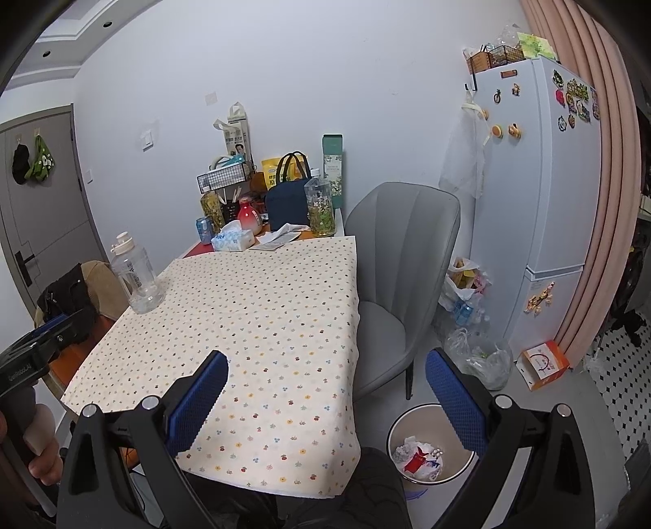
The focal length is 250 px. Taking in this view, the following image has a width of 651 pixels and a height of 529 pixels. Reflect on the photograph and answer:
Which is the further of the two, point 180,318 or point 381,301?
point 381,301

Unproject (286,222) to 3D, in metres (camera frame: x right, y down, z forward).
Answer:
(-0.147, -0.213, 0.923)

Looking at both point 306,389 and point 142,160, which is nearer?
point 306,389

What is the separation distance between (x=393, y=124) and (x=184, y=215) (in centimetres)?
124.3

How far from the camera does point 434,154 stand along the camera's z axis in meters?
1.052

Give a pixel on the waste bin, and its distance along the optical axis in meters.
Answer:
(393, 427), 0.556 meters

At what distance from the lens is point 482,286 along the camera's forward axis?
112.3 cm

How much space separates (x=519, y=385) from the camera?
91.2 cm

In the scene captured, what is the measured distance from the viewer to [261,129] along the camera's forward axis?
1042 millimetres

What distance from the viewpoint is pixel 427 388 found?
3.479 ft

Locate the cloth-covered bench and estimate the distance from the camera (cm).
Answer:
[261, 309], 54.1 cm

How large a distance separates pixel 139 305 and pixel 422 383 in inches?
48.10

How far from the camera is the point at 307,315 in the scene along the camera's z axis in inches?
19.91

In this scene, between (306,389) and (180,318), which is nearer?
(306,389)

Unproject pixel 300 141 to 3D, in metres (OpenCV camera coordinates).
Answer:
(-0.119, -0.660, 1.073)

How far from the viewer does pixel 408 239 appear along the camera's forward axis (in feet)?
2.628

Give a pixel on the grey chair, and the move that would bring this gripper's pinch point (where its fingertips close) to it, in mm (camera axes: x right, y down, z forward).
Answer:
[403, 244], offset (267, -155, 702)

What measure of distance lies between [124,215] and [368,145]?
64.21 inches

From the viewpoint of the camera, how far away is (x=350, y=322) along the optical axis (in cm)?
48.5

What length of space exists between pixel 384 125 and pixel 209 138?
89.2 centimetres
